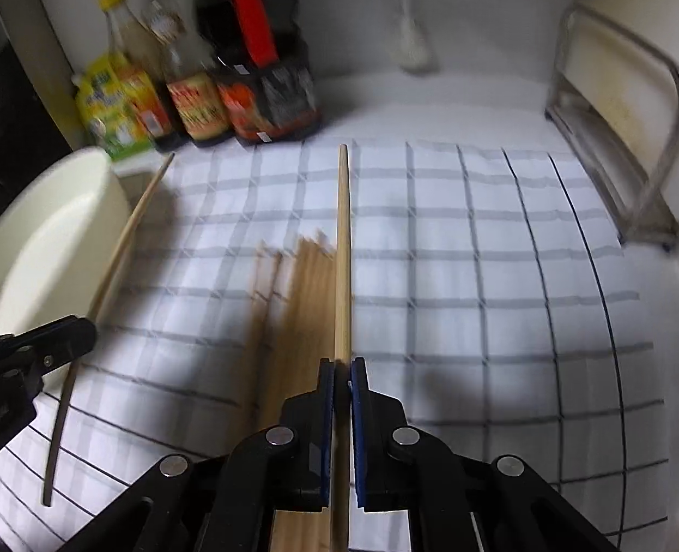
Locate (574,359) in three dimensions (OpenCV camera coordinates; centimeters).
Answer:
(14.4, 4.9, 16.4)

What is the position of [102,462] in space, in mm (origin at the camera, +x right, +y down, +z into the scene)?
(-172, 132, 169)

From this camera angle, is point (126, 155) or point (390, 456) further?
point (126, 155)

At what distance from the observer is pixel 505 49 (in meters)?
0.29

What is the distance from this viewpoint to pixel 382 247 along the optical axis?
0.787 feet

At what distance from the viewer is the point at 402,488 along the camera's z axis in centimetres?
6.1

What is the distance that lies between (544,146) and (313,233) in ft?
0.89

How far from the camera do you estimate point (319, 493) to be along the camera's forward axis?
0.06 meters

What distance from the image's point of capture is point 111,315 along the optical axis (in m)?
0.24

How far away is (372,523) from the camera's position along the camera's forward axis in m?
0.14

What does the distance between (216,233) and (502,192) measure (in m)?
0.24

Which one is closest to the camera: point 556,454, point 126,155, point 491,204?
point 556,454

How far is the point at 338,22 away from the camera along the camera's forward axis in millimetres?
296

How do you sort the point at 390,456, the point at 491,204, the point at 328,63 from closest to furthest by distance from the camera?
the point at 390,456, the point at 491,204, the point at 328,63

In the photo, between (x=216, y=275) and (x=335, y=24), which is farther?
(x=335, y=24)

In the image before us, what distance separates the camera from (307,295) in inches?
8.82

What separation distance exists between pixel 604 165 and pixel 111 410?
482 mm

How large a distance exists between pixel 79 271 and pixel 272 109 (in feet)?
0.74

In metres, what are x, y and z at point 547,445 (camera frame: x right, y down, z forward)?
(0.117, 0.093, 0.143)

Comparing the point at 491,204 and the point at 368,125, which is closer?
the point at 491,204

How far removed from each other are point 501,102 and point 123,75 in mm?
452

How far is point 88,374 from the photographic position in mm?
211

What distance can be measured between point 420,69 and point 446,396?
34.6cm
